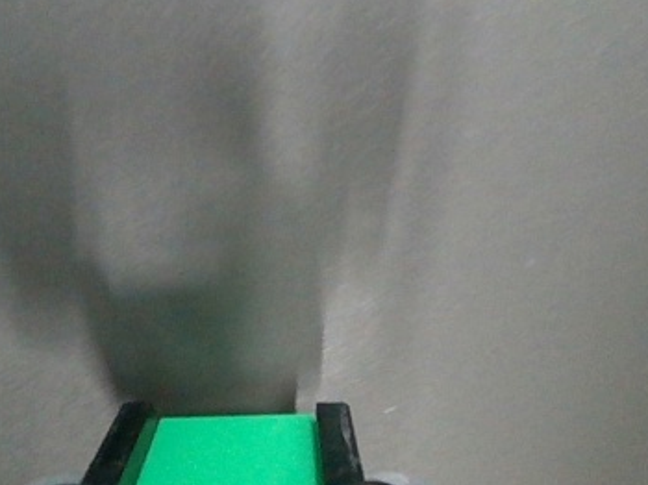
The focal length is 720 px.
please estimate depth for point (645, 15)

15.7 centimeters from the camera.

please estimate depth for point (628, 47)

15.9 centimeters from the camera.

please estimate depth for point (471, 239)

17.0 centimeters from the camera.

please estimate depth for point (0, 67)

13.6 centimeters from the camera.

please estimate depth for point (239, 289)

16.4 centimeters from the camera.

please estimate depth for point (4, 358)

15.9 centimeters from the camera.

